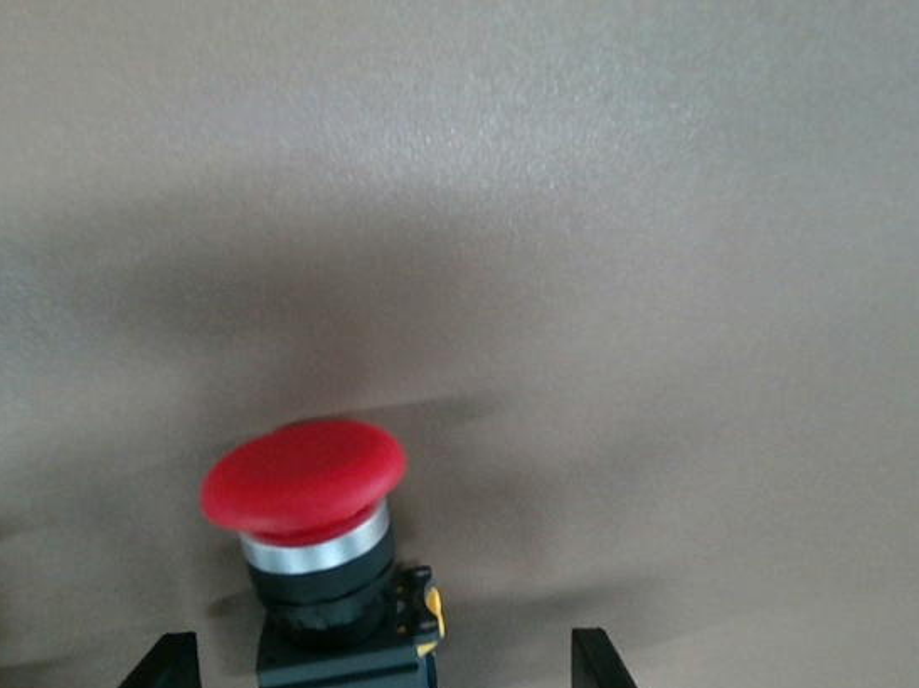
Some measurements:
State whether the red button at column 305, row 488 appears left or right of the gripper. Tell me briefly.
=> Left, no doubt.
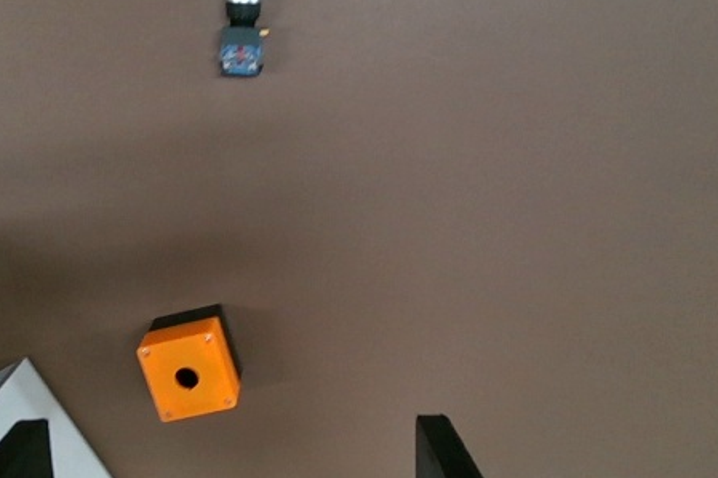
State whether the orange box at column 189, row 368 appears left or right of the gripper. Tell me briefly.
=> Left, no doubt.
